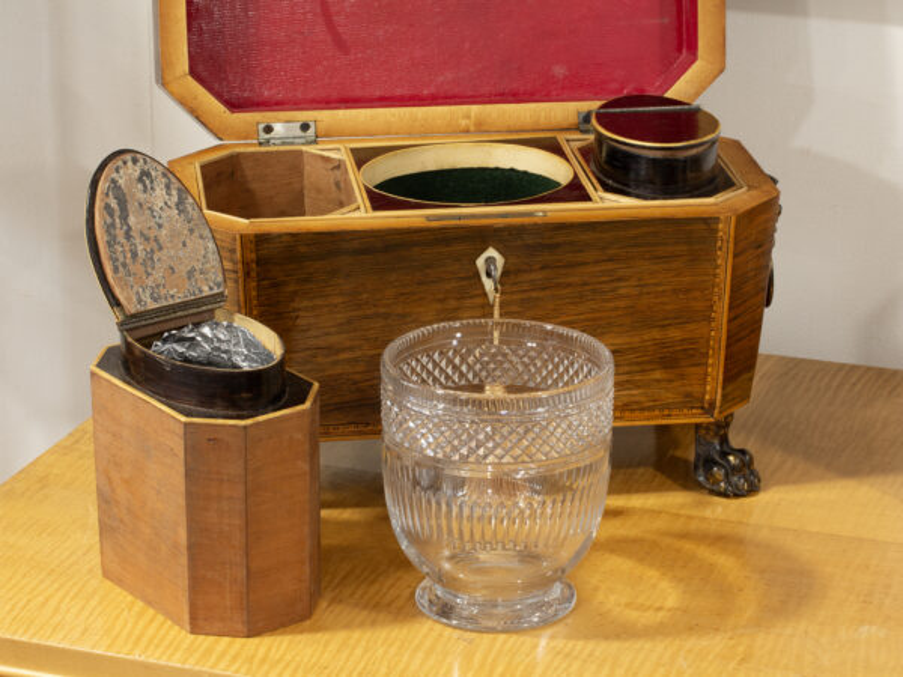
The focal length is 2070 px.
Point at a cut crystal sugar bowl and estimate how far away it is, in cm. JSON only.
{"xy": [497, 464], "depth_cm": 79.7}
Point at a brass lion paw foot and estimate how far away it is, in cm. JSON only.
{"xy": [723, 462], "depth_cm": 94.0}
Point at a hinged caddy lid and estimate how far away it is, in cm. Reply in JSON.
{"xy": [149, 242], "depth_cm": 83.9}
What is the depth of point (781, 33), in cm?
107.4
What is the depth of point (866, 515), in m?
0.93
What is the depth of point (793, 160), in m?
1.10
